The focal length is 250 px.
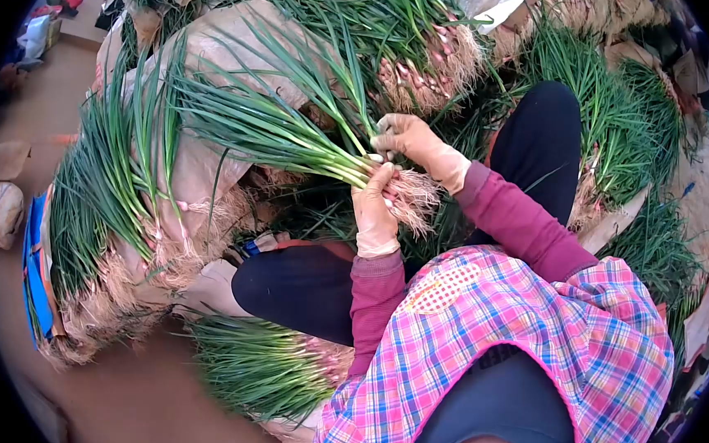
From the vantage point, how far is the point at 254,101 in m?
0.404

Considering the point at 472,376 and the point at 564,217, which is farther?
the point at 564,217

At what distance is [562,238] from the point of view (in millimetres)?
274

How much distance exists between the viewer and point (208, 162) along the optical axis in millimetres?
457

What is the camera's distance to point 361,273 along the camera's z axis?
374 mm

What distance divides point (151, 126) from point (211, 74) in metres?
0.174

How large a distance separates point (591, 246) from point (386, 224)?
57.5 cm

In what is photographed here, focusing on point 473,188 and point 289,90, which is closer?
point 473,188

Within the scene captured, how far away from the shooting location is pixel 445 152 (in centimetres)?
33.9

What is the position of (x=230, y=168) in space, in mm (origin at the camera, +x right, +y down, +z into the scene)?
(-262, -109, 477)

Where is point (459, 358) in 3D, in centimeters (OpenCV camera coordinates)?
(10.7, 14.3, 21.7)

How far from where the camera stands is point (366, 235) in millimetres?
367

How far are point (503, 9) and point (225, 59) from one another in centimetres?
61.4

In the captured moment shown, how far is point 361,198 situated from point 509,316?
25.5 centimetres

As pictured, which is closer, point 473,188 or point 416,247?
point 473,188

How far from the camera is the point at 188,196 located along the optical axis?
0.421 metres

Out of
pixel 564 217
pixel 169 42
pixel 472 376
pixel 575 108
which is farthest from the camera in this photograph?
pixel 169 42

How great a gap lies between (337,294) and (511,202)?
30.4 centimetres

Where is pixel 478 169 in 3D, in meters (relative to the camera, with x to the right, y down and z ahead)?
(0.177, -0.074, 0.326)

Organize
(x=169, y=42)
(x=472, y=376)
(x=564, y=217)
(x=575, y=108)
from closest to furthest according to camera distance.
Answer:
(x=472, y=376), (x=575, y=108), (x=564, y=217), (x=169, y=42)

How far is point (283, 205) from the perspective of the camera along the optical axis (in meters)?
0.630

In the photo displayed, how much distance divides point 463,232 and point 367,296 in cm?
40.4

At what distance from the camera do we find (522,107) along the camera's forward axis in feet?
1.155
